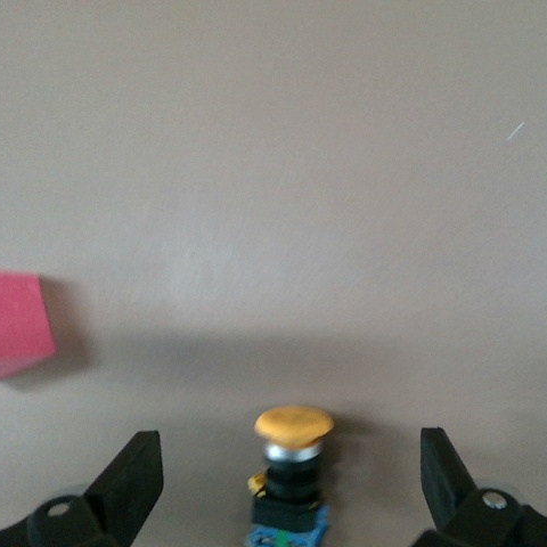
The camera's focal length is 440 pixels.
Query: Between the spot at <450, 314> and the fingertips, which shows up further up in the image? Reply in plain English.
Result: The spot at <450, 314> is further up in the image.
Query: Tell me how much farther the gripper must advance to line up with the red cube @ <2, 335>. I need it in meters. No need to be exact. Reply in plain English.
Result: The forward distance from the fingertips along the approach axis to the red cube @ <2, 335> is 0.11 m.
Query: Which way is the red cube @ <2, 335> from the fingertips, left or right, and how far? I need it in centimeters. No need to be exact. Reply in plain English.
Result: The arm's lateral step to align the jaws with the red cube @ <2, 335> is 18 cm to the left.
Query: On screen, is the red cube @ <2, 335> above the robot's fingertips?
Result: Yes.
